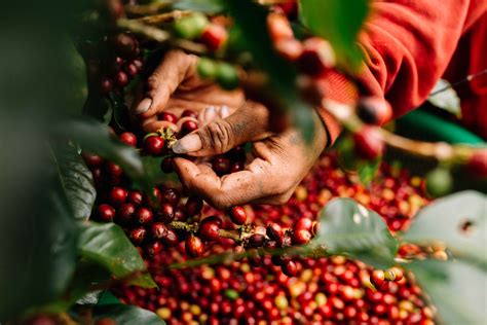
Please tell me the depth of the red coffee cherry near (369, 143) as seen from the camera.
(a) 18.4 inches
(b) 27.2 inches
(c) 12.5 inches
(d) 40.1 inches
(c)
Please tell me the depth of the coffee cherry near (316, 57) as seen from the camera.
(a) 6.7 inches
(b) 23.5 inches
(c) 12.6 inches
(c)
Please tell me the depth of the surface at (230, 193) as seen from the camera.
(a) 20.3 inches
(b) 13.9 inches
(a)
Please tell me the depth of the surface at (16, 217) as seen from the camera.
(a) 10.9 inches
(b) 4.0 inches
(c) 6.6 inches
(a)
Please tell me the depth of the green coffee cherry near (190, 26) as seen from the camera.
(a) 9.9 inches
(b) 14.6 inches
(b)
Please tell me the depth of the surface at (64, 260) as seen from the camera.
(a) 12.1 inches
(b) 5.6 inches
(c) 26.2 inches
(a)
